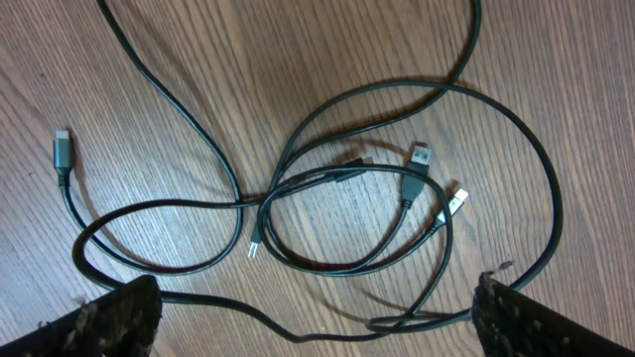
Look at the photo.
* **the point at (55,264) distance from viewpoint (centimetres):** 27.4
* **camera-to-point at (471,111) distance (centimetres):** 23.5
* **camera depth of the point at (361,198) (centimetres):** 25.3
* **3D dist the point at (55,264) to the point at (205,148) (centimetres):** 17.3
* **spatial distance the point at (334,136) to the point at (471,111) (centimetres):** 10.2
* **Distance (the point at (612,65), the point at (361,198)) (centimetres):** 20.2
